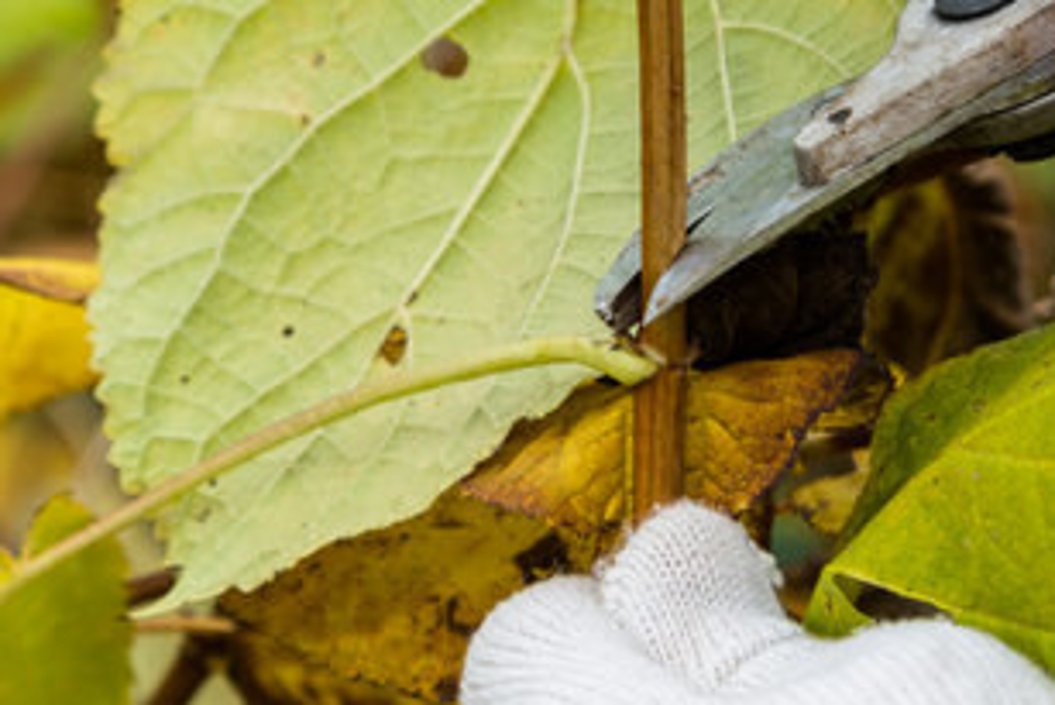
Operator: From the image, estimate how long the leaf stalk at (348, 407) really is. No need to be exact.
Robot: Around 85 millimeters long.
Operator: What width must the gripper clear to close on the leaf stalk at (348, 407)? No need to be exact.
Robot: 3 millimeters, roughly.
